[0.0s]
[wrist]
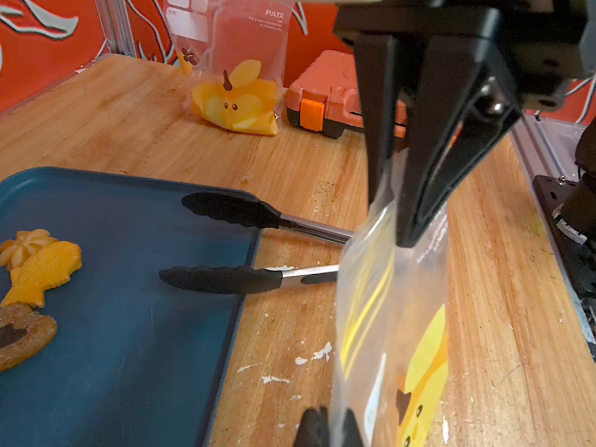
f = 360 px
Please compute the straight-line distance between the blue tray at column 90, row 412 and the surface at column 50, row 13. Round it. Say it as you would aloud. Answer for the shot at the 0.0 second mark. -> sixty-one centimetres
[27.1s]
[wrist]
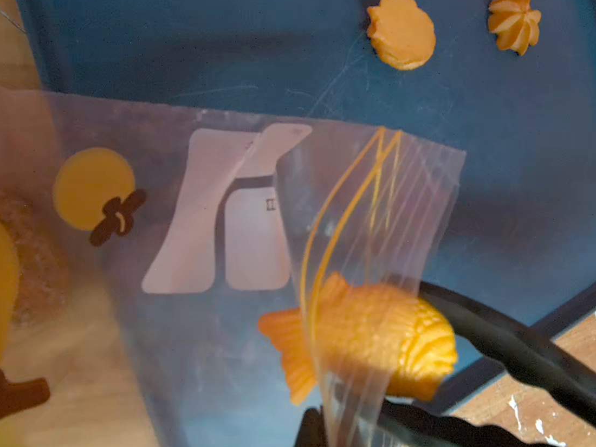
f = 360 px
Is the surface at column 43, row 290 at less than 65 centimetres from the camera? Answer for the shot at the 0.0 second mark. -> yep
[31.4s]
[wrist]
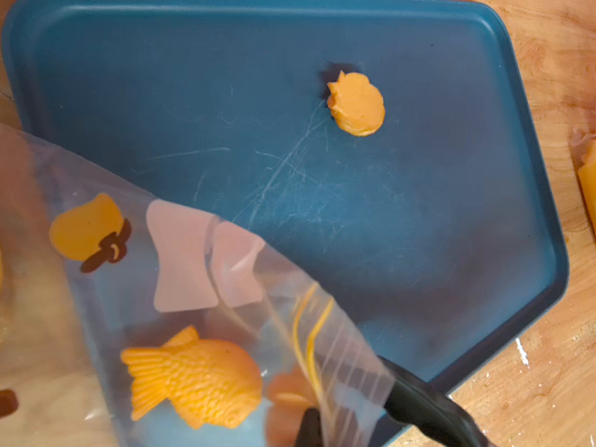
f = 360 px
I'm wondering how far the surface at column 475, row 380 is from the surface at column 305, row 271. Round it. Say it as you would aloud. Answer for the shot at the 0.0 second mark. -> sixteen centimetres
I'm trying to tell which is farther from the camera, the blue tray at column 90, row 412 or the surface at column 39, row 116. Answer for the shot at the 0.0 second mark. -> the surface at column 39, row 116
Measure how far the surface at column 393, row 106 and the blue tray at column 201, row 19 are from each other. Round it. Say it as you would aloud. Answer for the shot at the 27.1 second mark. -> eleven centimetres
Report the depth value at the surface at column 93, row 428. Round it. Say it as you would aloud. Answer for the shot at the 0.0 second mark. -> twenty-five centimetres
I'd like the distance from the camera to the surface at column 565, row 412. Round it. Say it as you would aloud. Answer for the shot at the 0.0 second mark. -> twenty-seven centimetres
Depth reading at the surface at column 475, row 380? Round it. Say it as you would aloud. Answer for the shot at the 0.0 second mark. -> twenty-eight centimetres
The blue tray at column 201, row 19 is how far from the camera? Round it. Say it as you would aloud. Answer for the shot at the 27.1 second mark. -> eighteen centimetres
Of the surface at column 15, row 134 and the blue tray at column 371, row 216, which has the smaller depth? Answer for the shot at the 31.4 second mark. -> the surface at column 15, row 134
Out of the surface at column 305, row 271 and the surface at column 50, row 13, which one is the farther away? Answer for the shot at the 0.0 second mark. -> the surface at column 50, row 13
